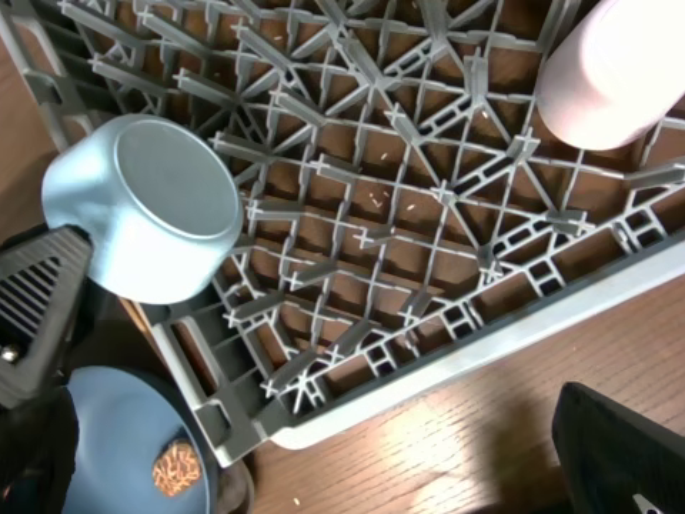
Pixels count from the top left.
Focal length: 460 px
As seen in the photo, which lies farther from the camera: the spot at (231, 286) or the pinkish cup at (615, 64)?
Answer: spot at (231, 286)
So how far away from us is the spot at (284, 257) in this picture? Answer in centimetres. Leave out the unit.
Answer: 36.6
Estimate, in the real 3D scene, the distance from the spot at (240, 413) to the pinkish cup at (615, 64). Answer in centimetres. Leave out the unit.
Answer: 31.7
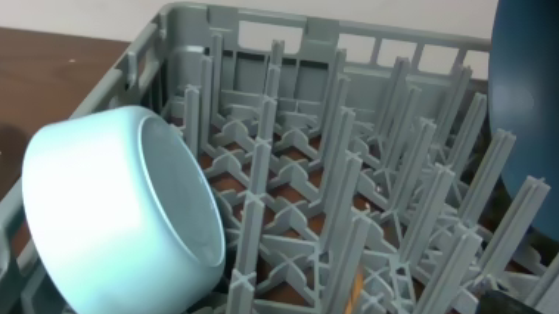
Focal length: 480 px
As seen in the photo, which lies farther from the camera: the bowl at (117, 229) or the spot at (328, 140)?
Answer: spot at (328, 140)
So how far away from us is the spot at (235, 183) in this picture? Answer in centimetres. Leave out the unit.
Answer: 37.7
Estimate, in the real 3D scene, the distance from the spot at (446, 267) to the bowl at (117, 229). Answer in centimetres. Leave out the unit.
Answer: 16.8
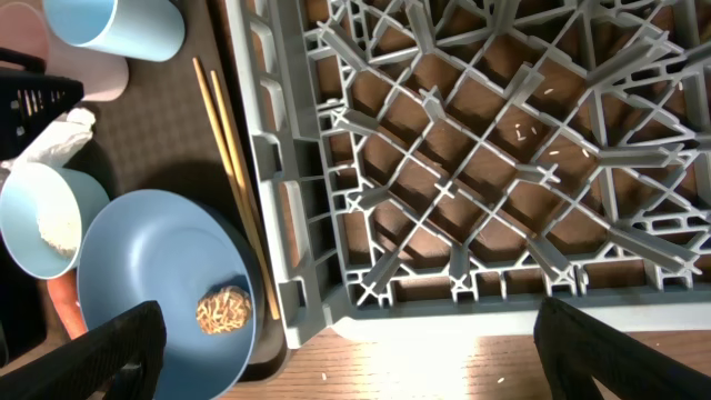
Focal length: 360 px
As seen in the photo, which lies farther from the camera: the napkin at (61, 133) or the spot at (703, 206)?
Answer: napkin at (61, 133)
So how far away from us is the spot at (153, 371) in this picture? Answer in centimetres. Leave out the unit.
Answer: 8.7
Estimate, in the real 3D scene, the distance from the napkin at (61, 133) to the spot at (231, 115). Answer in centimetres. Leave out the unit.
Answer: 20.0
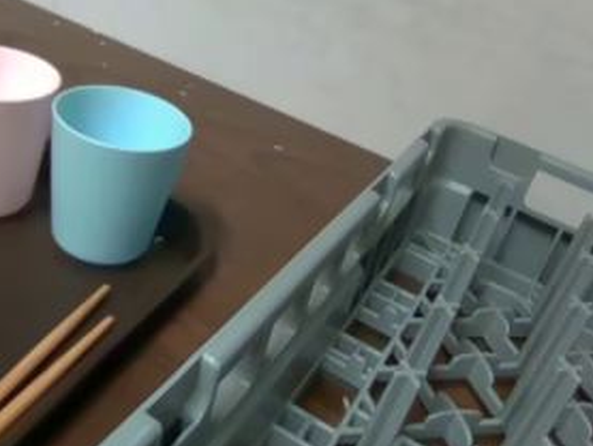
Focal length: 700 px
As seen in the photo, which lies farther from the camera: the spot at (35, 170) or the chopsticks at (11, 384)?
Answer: spot at (35, 170)
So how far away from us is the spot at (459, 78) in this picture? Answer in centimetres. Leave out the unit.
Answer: 59.1
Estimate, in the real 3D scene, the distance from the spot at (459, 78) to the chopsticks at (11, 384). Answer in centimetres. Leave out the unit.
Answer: 43.7
